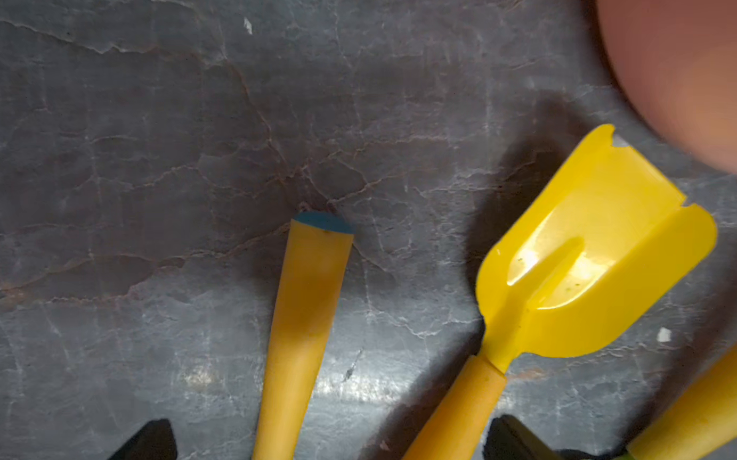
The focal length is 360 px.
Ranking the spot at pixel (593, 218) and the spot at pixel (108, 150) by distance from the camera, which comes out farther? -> spot at pixel (593, 218)
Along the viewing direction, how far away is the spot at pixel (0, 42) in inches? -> 4.9
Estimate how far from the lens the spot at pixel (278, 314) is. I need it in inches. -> 5.5
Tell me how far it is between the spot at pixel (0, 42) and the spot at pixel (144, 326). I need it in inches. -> 4.6
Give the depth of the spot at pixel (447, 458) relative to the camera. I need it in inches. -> 6.0
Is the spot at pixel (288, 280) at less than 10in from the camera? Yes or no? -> yes
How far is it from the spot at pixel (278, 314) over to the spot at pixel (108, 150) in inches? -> 3.7
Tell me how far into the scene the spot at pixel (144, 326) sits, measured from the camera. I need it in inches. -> 5.7
